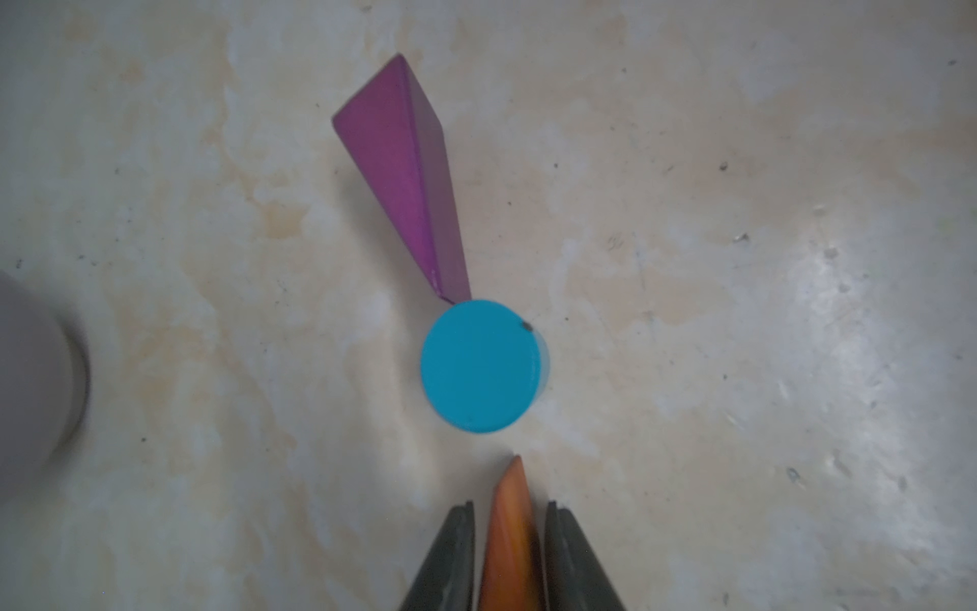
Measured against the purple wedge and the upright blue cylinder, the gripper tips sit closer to the upright blue cylinder.
